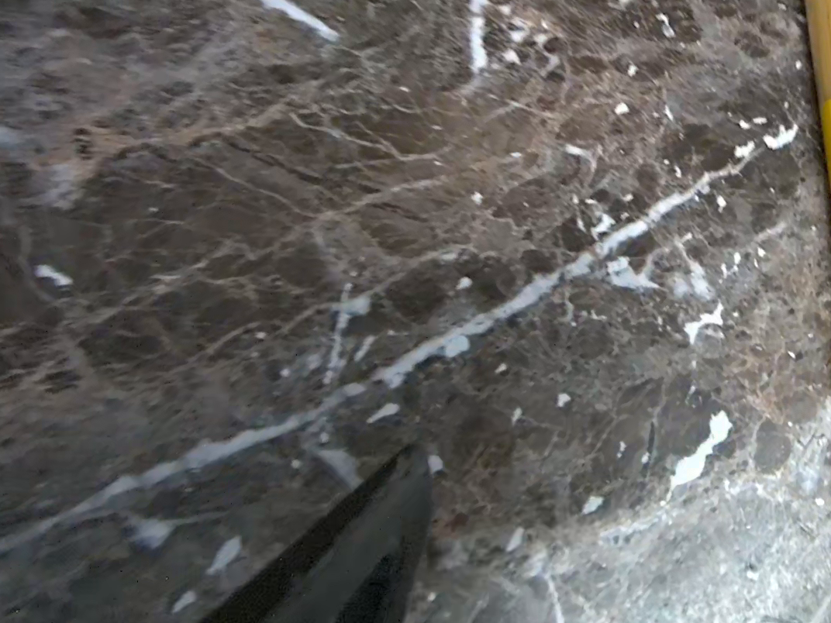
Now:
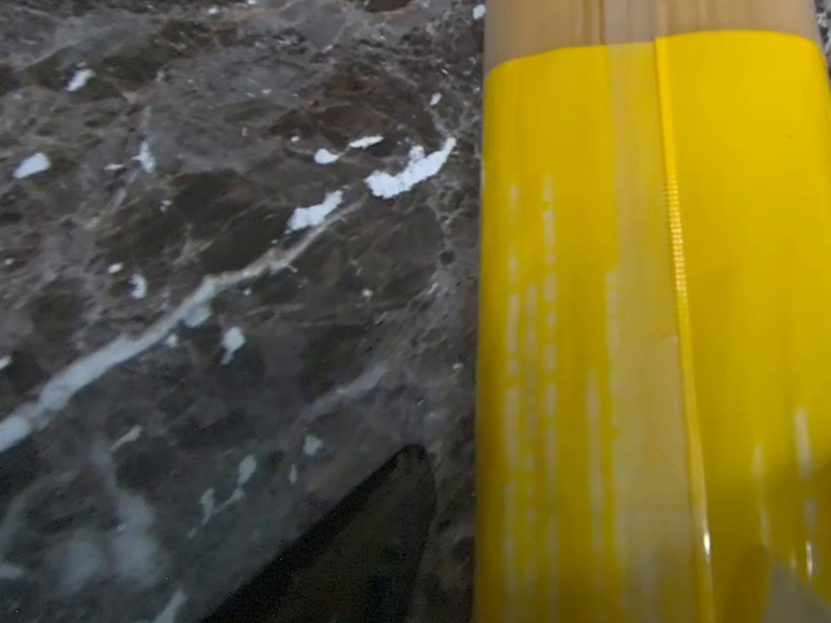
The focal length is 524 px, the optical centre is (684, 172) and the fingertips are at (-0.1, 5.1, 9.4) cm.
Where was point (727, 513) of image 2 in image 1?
out of view
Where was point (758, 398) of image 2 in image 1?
out of view
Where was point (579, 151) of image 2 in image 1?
out of view
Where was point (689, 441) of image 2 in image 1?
out of view
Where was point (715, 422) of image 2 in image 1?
out of view
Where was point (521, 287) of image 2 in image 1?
out of view
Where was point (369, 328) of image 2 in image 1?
[775, 206]
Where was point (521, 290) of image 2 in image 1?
out of view
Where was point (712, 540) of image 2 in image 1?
out of view
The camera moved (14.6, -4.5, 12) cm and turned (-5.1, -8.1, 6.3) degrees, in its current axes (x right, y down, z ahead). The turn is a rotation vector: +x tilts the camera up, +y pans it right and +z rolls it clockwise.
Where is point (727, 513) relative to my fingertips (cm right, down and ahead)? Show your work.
Same point in image 1: out of view, so can't triangulate
Depth ≈ 8.4 cm
Right of the camera ≈ 0.7 cm
Down from the camera ≈ 5.1 cm
Offset = (right, down, depth) - fingertips = (0.7, 5.1, 8.4) - (-0.1, 5.1, 9.4) = (0.8, 0.0, -1.0) cm
Between the fingers? yes
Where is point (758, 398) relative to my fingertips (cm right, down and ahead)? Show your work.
Same point in image 1: out of view, so can't triangulate
Depth ≈ 9.0 cm
Right of the camera ≈ 1.3 cm
Down from the camera ≈ 3.7 cm
Offset = (right, down, depth) - fingertips = (1.3, 3.7, 9.0) - (-0.1, 5.1, 9.4) = (1.4, -1.4, -0.4) cm
Between the fingers? maybe
